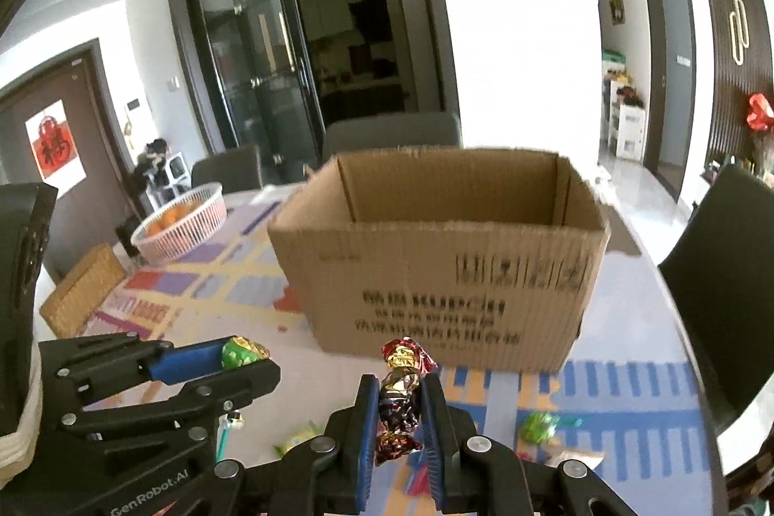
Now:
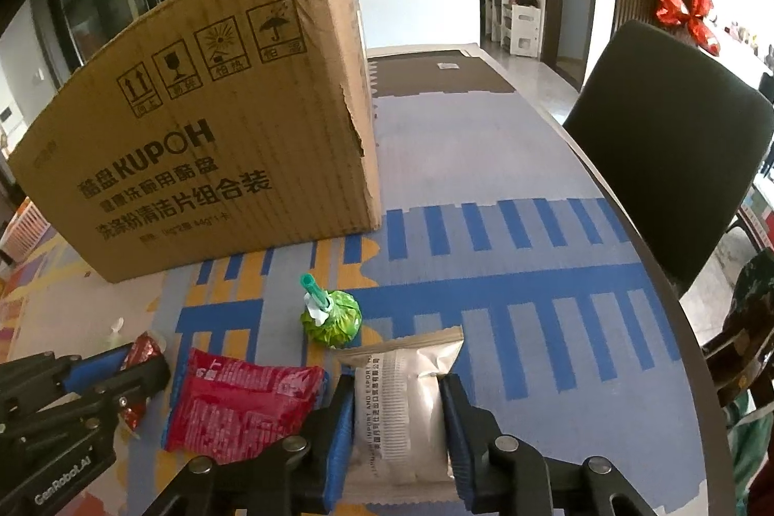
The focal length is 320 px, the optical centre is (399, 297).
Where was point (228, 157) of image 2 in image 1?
[504, 324]
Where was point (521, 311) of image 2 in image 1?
[630, 434]
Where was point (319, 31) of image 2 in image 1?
[589, 283]
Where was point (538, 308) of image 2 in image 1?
[639, 433]
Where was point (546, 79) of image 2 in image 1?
[648, 187]
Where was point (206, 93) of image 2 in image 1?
[515, 291]
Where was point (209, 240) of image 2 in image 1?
[451, 357]
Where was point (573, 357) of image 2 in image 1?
[651, 462]
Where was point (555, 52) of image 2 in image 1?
[657, 157]
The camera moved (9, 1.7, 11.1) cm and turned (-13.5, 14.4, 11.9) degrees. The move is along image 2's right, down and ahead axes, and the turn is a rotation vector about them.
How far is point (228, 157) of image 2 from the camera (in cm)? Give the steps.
In image 1: (504, 324)
Lens distortion: too large to triangulate
Estimated depth: about 11.6 cm
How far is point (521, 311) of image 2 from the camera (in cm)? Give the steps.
In image 1: (630, 434)
Lens distortion: too large to triangulate
Estimated depth: about 14.2 cm
